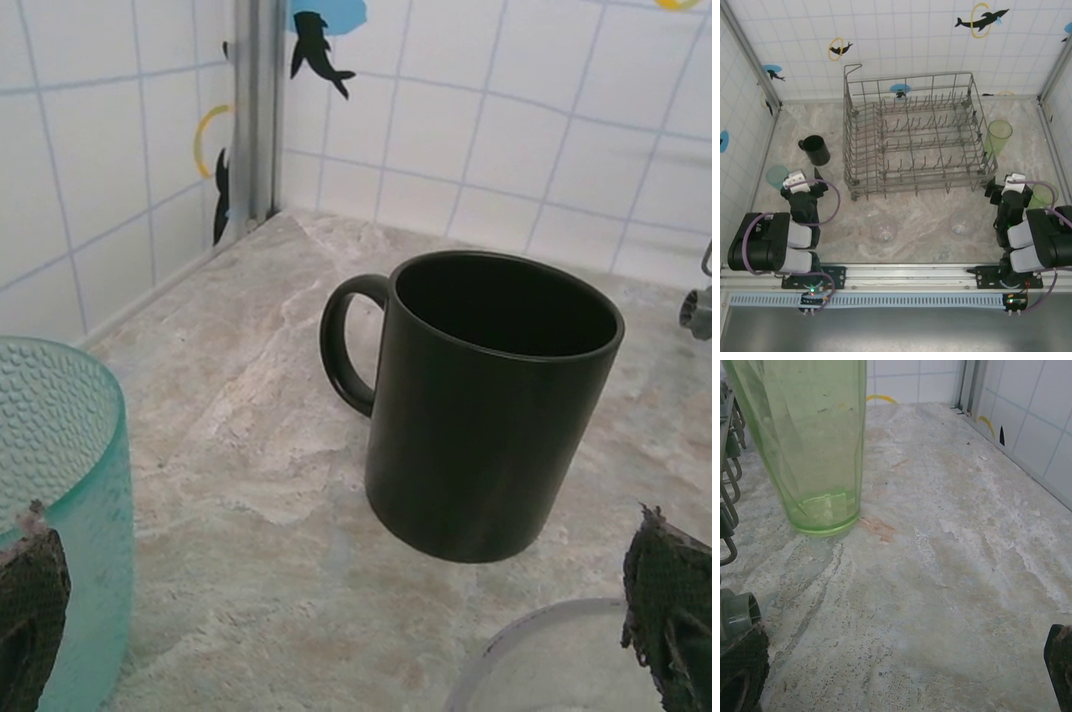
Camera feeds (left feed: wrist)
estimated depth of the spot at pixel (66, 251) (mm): 365
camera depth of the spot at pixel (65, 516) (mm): 113
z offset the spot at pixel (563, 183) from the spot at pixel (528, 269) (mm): 265
